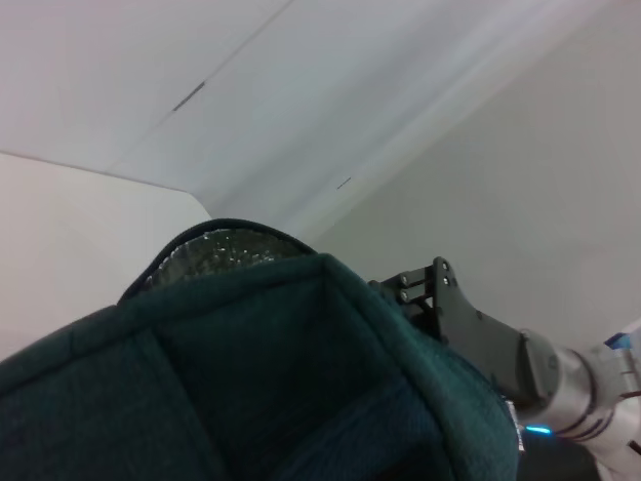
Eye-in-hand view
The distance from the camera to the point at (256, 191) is 100.7 centimeters.
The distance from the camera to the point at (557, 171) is 158.2 centimeters.
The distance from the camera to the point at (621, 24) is 152.9 centimeters.
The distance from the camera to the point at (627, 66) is 153.7 centimeters.
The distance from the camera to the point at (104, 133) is 58.4 centimeters.
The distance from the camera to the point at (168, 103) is 60.6 centimeters.
